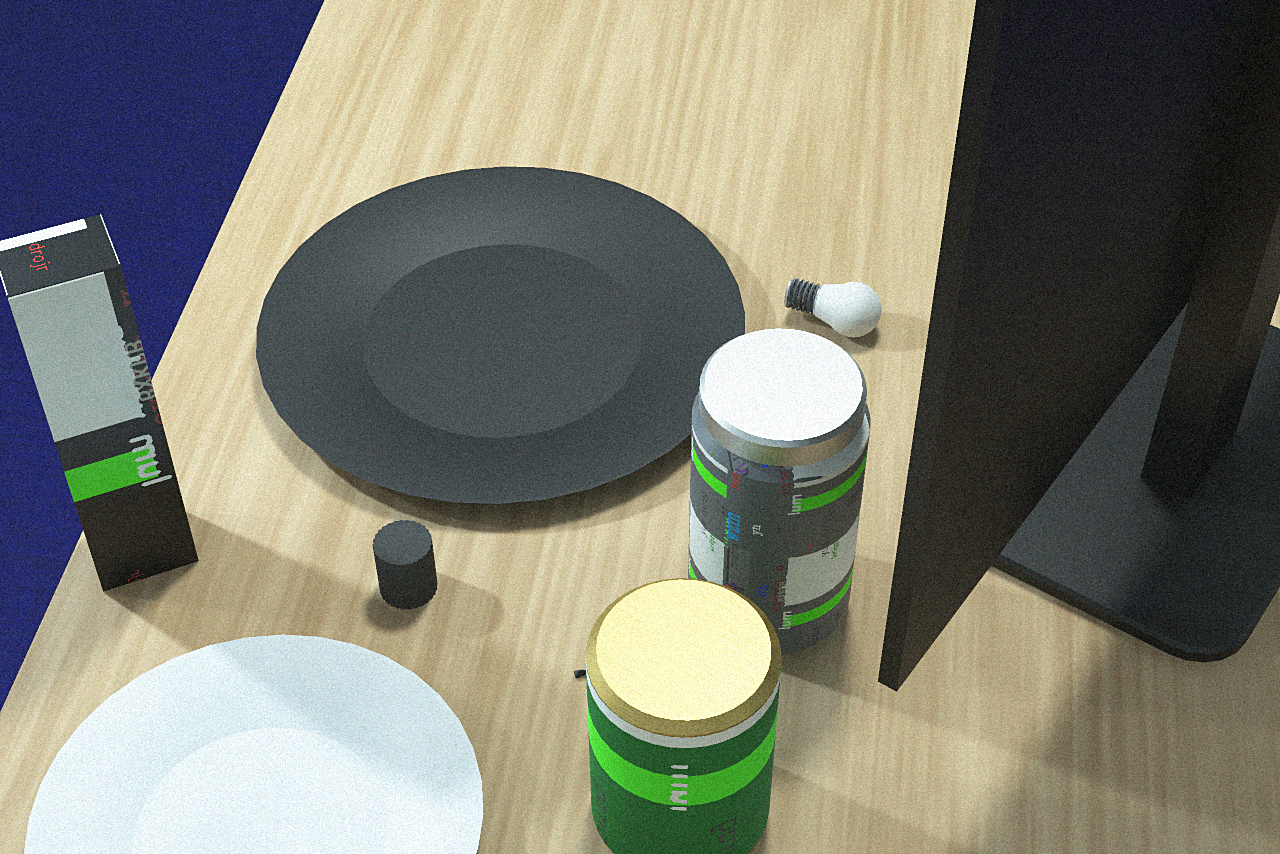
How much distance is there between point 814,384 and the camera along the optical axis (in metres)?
0.785

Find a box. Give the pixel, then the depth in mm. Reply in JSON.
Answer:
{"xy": [98, 398], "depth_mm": 810}

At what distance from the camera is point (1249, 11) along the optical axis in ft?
2.342

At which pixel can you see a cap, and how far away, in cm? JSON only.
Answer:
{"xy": [405, 564], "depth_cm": 85.9}

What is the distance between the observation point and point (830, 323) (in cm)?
99.6

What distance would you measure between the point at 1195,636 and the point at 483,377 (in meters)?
0.366

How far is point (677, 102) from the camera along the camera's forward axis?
1.142m

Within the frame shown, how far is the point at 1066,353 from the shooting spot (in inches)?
27.64

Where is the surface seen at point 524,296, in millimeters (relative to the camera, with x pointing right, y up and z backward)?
(-61, 69, -1021)

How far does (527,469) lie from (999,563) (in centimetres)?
22.6

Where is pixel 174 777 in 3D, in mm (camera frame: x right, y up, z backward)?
(-196, -148, -816)

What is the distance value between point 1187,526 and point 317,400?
0.422 meters

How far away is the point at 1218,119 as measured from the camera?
2.449 ft

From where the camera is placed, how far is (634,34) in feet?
3.903

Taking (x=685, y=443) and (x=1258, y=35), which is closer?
(x=1258, y=35)

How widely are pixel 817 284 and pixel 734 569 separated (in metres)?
0.229

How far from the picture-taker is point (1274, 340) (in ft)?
3.239

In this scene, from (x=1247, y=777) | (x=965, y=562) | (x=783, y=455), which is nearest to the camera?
(x=965, y=562)
